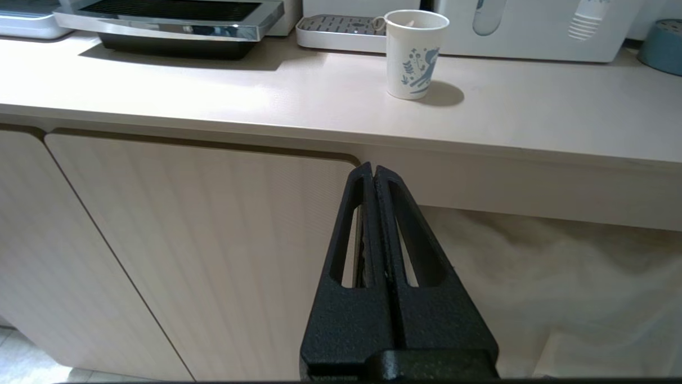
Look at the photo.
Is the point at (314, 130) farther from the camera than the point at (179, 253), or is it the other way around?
the point at (179, 253)
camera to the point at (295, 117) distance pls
419mm
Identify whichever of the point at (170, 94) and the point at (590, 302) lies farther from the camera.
the point at (590, 302)
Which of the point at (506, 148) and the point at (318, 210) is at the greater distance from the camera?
the point at (318, 210)
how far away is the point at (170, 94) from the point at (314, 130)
199mm
